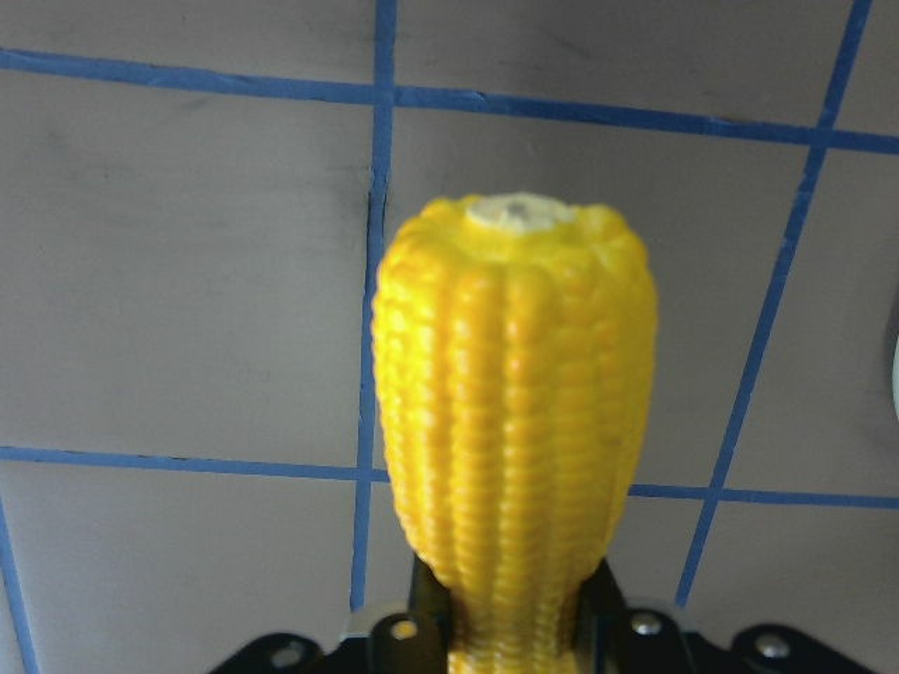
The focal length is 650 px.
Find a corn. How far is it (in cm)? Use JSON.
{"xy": [513, 329], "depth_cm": 9.9}
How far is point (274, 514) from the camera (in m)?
0.442
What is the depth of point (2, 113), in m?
0.336
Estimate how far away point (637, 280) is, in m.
0.107
